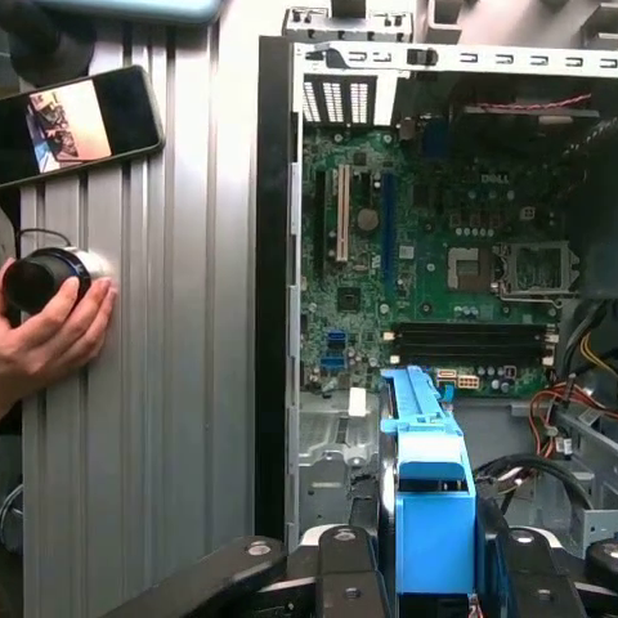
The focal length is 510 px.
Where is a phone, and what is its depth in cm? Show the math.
Location: (68, 128)
Edge pixels: (56, 87), (77, 171)
Span in pixels = √((77 − 56)² + (171 − 87)²) = 87 px
Actual span ≈ 7.7 cm
Distance from the camera = focal length × actual span / span in pixels = 510 × 7.7 / 87 = 45.1 cm
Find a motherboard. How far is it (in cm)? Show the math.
Location: (440, 263)
Edge pixels: (436, 379), (440, 128)
Span in pixels = √((440 − 436)² + (379 − 128)²) = 251 px
Actual span ≈ 22.3 cm
Distance from the camera = focal length × actual span / span in pixels = 510 × 22.3 / 251 = 45.3 cm
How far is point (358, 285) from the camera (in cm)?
46.7
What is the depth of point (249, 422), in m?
0.485
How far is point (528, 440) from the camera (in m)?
0.492
